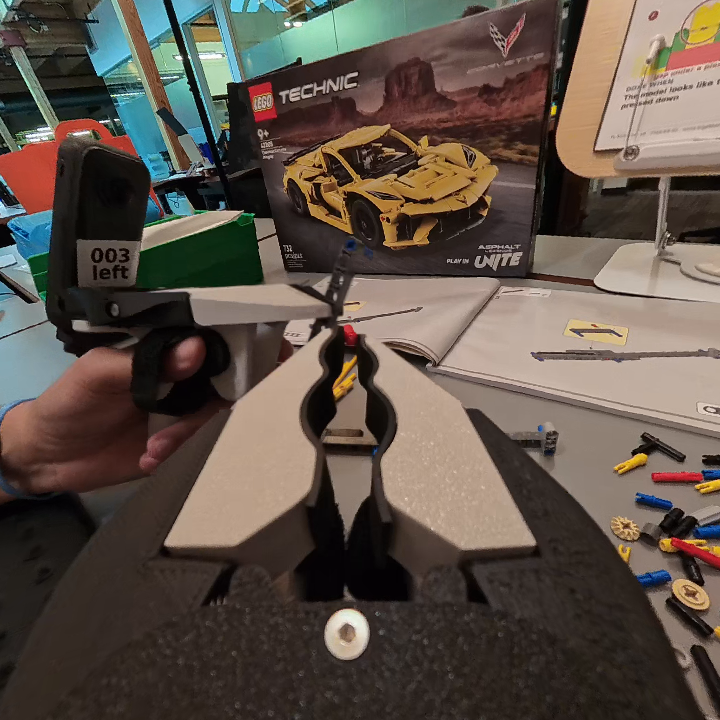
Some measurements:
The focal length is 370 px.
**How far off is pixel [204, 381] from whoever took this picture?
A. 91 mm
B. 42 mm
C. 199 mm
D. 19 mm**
C. 199 mm

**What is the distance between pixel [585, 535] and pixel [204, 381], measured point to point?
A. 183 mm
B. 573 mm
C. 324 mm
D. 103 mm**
A. 183 mm

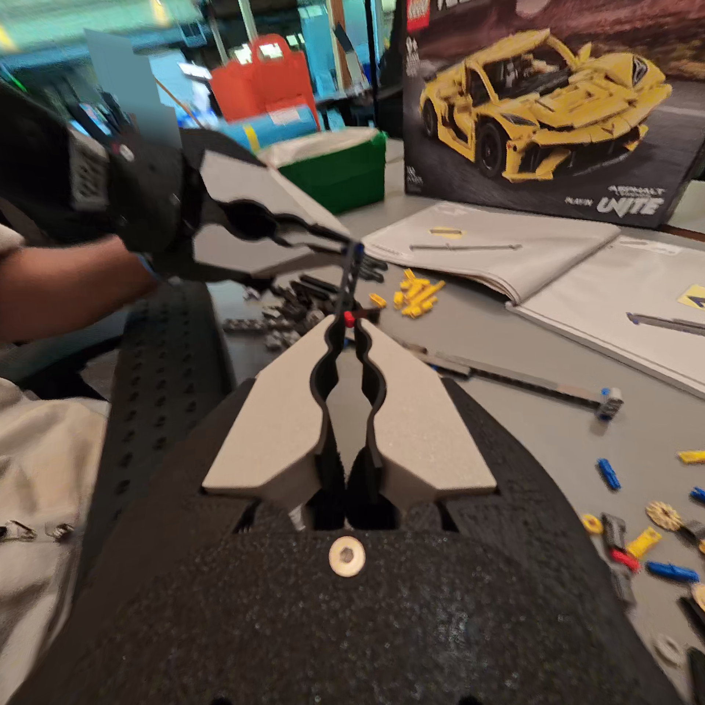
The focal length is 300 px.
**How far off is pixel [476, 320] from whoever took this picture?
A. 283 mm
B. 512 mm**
A. 283 mm

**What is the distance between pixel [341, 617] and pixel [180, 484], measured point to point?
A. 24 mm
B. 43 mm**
B. 43 mm

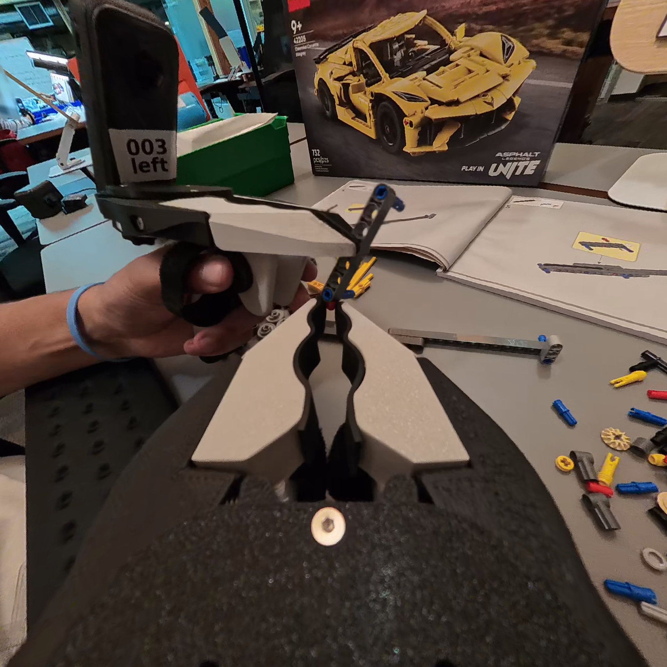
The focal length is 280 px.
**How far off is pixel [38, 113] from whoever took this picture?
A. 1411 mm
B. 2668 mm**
B. 2668 mm

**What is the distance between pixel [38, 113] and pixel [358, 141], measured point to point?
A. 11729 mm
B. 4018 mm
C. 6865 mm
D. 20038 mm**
B. 4018 mm

